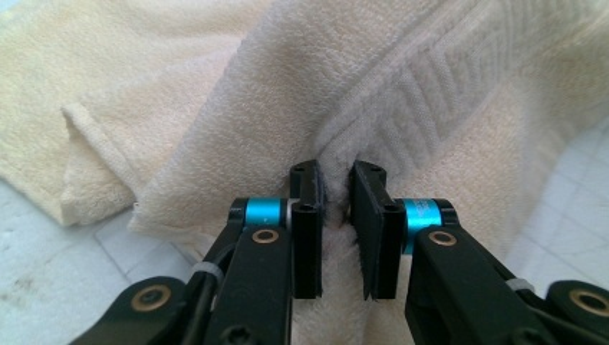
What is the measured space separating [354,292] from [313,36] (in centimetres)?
7.7

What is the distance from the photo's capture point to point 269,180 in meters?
0.106

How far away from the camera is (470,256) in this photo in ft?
0.208

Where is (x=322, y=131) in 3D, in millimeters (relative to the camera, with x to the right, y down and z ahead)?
(6, -14, 105)

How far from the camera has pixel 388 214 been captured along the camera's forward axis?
76mm

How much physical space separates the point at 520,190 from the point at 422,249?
0.085 m

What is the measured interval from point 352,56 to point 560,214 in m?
0.116

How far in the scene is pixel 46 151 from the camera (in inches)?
5.74

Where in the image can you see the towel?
(402, 86)

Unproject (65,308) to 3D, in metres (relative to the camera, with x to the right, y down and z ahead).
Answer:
(-0.087, 0.049, 0.113)

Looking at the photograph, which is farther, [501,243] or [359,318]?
[501,243]

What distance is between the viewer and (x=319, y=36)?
9.2 cm

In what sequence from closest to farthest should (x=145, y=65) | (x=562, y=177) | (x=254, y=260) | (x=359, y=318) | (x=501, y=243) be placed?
(x=254, y=260)
(x=359, y=318)
(x=501, y=243)
(x=562, y=177)
(x=145, y=65)

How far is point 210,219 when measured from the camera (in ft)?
0.342

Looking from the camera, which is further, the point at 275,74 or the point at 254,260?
the point at 275,74

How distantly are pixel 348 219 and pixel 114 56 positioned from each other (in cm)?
16.6

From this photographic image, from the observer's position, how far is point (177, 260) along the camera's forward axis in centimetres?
10.5

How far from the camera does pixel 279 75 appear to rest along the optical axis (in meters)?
0.094
